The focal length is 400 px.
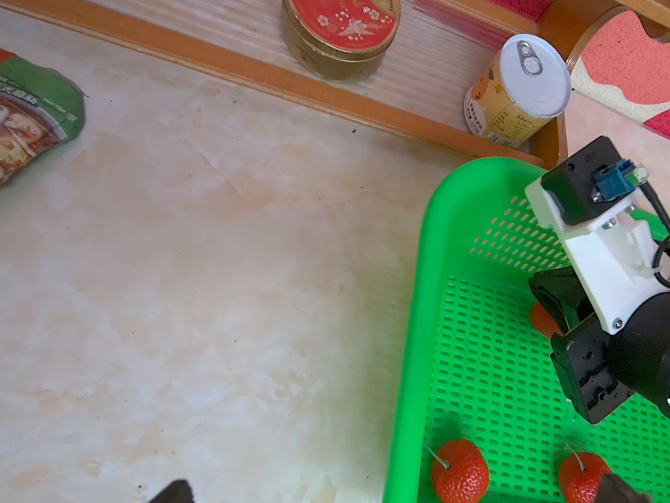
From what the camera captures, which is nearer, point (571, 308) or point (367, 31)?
point (571, 308)

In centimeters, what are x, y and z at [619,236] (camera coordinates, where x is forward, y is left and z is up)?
(18.6, -14.6, 0.7)

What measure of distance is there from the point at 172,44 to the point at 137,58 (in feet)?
0.124

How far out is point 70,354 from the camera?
0.843 ft

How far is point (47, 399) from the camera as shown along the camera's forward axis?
9.75 inches

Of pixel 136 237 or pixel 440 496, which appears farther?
pixel 136 237

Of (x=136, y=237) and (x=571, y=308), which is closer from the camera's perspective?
(x=571, y=308)

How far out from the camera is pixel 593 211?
18.1cm

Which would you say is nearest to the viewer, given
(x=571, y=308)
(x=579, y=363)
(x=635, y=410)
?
(x=579, y=363)

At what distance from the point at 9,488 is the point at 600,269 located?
32.7 cm

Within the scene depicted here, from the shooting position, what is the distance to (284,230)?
0.311m

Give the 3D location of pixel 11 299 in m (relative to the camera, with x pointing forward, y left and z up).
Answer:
(0.261, 0.186, -0.027)

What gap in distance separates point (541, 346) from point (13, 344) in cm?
36.4

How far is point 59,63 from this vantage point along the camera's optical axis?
31.7cm

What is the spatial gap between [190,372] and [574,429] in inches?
11.62

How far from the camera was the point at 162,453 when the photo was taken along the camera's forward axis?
24.8 cm

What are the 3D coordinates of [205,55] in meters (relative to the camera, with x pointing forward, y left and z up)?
(0.315, 0.091, 0.133)

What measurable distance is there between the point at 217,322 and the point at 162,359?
0.037 m

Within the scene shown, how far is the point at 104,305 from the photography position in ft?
0.884

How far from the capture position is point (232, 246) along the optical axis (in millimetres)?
299

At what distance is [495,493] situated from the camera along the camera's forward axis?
27.1 centimetres

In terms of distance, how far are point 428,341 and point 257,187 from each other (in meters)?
0.180

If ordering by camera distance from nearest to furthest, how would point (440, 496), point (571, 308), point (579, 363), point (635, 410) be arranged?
point (579, 363) → point (571, 308) → point (440, 496) → point (635, 410)
